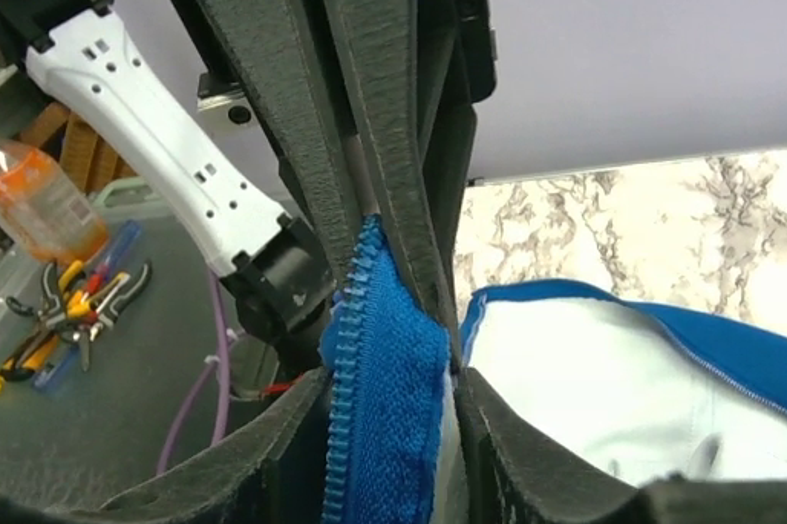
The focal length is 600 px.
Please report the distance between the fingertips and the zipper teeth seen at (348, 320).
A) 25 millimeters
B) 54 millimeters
B
